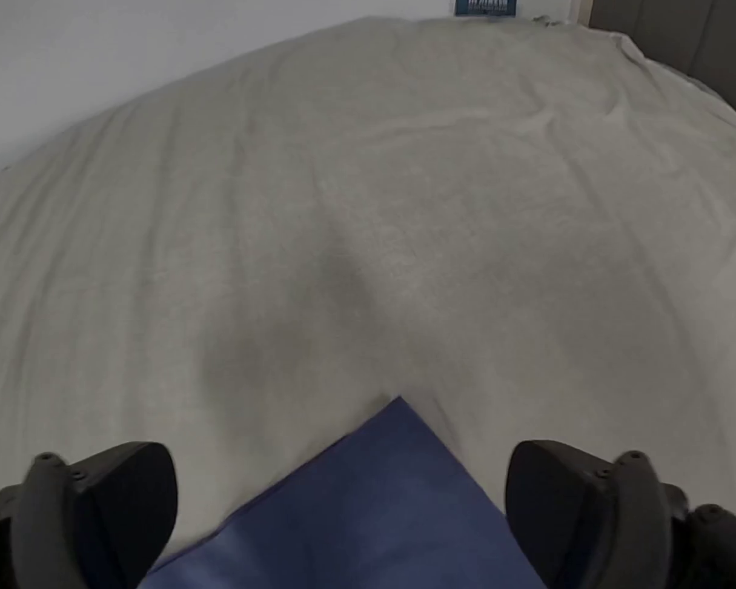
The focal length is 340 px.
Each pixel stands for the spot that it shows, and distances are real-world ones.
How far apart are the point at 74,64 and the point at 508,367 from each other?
84.9 centimetres

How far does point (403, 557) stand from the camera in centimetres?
13.5

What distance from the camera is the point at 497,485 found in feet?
0.508

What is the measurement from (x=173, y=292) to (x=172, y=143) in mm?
230

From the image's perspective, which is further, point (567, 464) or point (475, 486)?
point (475, 486)

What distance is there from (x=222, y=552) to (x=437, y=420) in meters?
0.134

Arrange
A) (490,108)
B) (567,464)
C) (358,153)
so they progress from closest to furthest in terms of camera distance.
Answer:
1. (567,464)
2. (358,153)
3. (490,108)

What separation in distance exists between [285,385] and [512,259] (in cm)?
17.0

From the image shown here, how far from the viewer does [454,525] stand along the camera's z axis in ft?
0.463

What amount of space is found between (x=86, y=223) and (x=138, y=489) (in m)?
0.336

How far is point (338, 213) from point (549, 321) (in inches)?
6.61

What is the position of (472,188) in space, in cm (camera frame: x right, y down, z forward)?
(8.6, -8.6, 26.3)

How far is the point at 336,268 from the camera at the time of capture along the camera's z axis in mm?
227

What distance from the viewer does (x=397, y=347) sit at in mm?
197

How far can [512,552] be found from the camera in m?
0.131

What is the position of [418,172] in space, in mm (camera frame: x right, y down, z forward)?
(43, -102, 276)

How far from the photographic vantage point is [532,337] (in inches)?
7.73

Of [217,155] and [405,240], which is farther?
[217,155]

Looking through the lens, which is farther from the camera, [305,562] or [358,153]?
[358,153]

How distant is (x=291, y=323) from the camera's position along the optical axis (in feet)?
0.679

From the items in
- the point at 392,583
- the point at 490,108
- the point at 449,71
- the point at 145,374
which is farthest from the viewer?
the point at 449,71

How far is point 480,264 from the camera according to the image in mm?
225

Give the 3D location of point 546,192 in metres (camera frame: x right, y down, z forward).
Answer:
(0.153, -0.085, 0.259)
